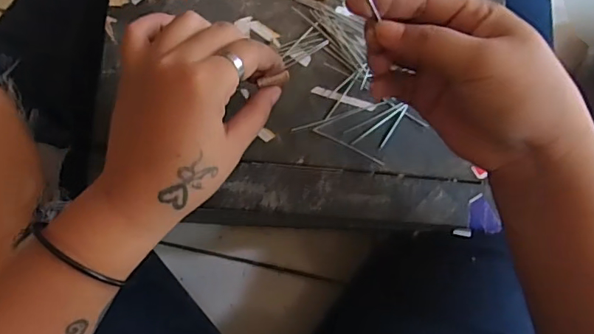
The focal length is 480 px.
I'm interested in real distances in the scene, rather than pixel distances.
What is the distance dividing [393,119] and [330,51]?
63mm

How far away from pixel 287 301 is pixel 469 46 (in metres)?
0.343

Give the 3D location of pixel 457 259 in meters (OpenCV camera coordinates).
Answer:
(0.128, 0.077, 0.409)

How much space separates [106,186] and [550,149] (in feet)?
0.726

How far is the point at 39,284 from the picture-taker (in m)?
0.230

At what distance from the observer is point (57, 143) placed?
0.343m

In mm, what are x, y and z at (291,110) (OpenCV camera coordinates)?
(-5, -37, 330)

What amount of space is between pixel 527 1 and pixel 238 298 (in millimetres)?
442

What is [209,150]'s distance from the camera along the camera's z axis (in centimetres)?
24.5

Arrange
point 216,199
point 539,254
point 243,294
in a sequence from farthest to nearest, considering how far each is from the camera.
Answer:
point 243,294
point 216,199
point 539,254

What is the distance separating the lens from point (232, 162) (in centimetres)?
26.8

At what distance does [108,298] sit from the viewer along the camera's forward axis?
25.0 centimetres

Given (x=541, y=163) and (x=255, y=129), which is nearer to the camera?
(x=541, y=163)

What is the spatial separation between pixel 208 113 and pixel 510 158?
154 millimetres

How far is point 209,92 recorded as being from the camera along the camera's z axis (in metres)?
0.235

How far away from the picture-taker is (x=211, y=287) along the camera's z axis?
0.494 metres

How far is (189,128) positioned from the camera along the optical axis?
9.29 inches

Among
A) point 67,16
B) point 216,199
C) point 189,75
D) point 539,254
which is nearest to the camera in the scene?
point 189,75

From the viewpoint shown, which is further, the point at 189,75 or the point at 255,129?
the point at 255,129

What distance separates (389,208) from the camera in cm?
33.7

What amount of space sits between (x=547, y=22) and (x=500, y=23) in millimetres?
348

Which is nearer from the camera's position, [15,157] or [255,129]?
[255,129]

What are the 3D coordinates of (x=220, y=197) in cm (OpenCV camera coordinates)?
(-5.0, 2.0, 30.7)
